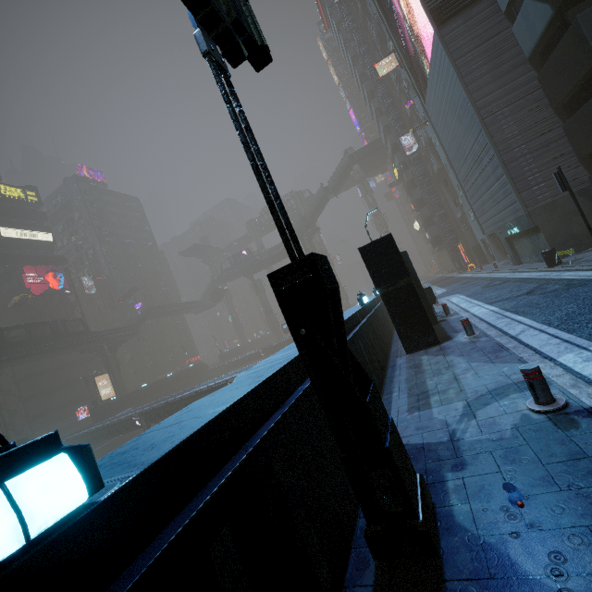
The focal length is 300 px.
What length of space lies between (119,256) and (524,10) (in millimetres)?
74616

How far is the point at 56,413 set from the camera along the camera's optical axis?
149ft

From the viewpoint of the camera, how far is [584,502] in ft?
8.64

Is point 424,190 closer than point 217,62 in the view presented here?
No

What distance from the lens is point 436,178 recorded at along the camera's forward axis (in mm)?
40000

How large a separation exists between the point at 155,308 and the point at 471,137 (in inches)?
2199

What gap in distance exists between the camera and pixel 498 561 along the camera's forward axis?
2441mm

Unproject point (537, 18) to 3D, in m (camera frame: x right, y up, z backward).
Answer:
(11.51, 13.18, -14.09)

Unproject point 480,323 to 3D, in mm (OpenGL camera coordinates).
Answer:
(6186, -915, -9922)

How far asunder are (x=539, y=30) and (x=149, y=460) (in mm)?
22501

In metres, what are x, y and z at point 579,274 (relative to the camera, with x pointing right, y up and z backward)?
(10.66, 0.82, -11.13)

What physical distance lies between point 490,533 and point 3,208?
71886mm

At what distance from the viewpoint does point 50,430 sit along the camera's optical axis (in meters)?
44.2

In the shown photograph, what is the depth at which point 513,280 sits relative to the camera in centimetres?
1570

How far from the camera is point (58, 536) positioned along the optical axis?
1.32 m

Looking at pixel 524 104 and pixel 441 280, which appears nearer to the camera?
pixel 524 104

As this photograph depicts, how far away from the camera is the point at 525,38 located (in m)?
15.4

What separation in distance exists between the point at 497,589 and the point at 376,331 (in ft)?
26.8

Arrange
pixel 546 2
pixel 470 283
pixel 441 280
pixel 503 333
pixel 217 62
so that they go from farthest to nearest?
pixel 441 280, pixel 470 283, pixel 546 2, pixel 503 333, pixel 217 62

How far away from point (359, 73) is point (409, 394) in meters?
52.8

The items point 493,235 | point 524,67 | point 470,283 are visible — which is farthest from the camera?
point 493,235

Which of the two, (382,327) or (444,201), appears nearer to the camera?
(382,327)

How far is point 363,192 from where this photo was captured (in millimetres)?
71000
